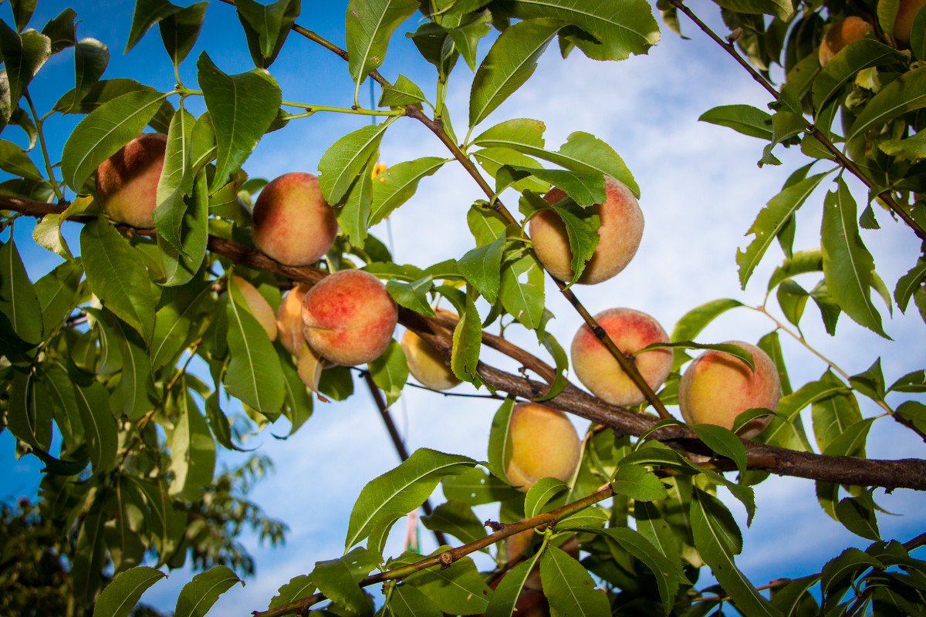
So how far away from us is the peach seen at (608,233) in this picture?
A: 26.8cm
B: 42.8cm
C: 16.8cm
Answer: B: 42.8cm
how wide the peach seen at (608,233) is?
A: 6.1cm
B: 8.8cm
C: 3.0cm
D: 4.3cm
Answer: A: 6.1cm
Give the depth of the green leaf seen at (568,153) relative to the camera.
A: 40.4cm
B: 27.0cm
Answer: A: 40.4cm
